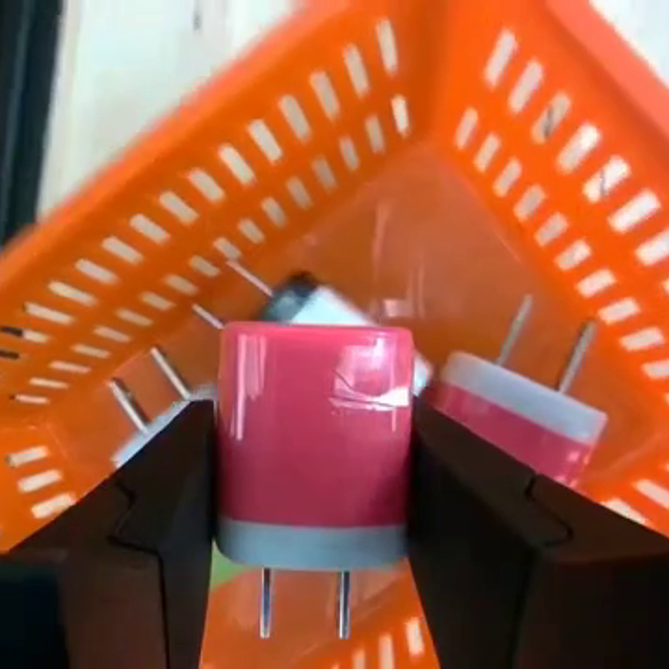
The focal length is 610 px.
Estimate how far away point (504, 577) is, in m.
0.07
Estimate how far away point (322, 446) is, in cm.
8.3
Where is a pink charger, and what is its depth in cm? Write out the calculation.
Pixel: (318, 381)
Opposite edges: (220, 477), (407, 485)
Size in the image = sqrt((407 - 220)^2 + (485 - 477)^2) = 187 px
True size ≈ 2.6 cm
Depth = focal length * true size / size in the image = 610 * 2.6 / 187 = 8.5 cm
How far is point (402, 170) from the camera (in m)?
0.15
